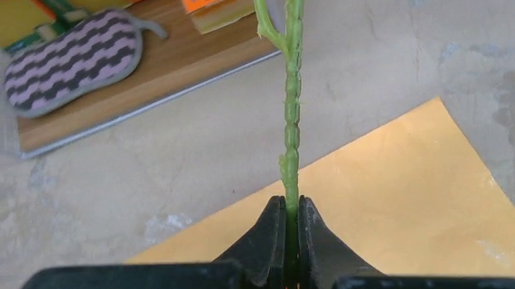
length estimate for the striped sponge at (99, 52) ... 17 centimetres
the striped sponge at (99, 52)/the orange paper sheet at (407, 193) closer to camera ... The orange paper sheet
